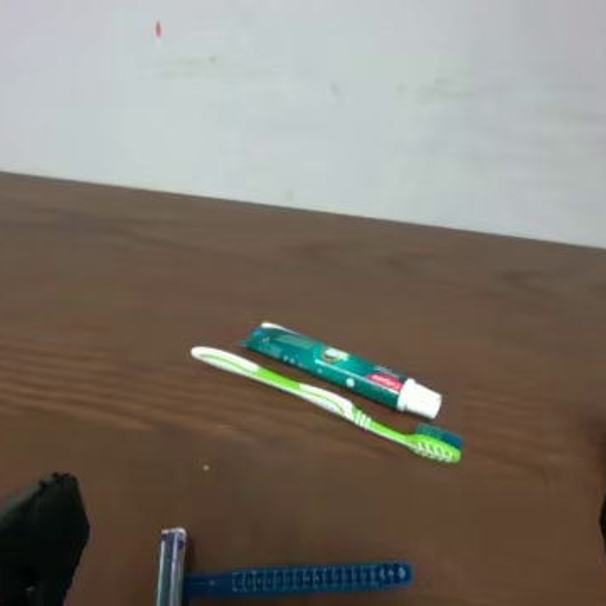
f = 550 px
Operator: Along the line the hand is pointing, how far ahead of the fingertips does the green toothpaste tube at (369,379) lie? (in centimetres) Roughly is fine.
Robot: 22
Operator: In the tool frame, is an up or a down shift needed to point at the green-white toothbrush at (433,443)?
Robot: down
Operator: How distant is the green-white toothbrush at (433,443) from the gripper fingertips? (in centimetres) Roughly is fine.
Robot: 24
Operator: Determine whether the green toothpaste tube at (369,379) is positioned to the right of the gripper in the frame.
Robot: yes
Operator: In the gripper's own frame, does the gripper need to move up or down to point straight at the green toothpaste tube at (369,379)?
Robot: down
